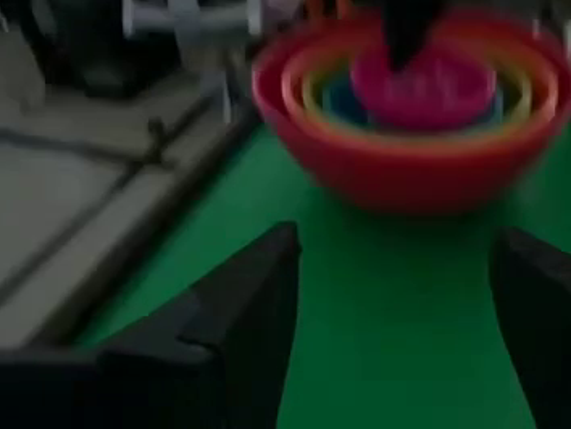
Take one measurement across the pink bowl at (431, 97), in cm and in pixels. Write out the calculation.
True span: about 12.1 cm
Opposite edges: (352, 86), (495, 86)
Apparent span = 495 - 352 = 143 px
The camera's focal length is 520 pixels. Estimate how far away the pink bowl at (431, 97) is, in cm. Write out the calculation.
Depth = focal length * true span / apparent span = 520 * 12.1 / 143 = 44.0 cm
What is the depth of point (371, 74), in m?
0.470
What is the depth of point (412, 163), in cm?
33.5
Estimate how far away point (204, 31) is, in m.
1.821
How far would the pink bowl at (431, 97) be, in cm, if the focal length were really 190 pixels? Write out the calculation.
Depth = focal length * true span / apparent span = 190 * 12.1 / 143 = 16.1 cm
